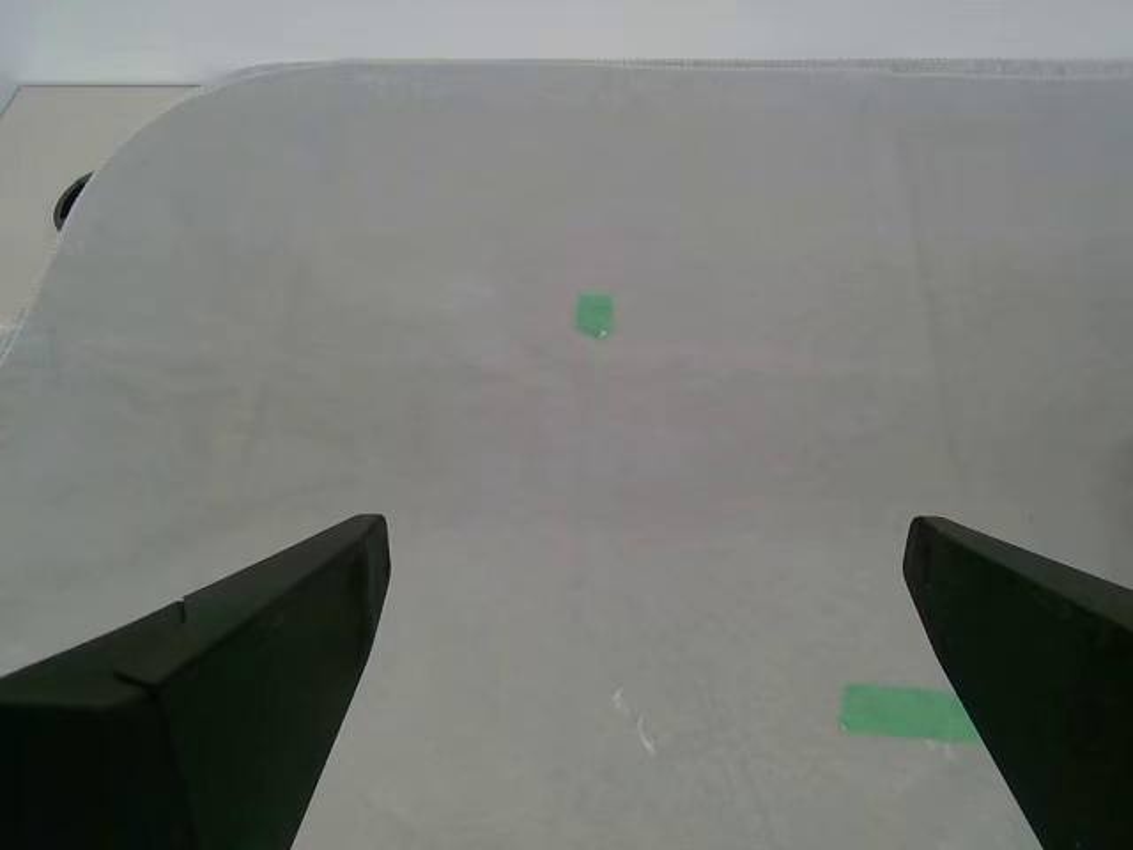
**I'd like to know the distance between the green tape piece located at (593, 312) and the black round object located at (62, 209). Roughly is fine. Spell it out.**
Thirty-four centimetres.

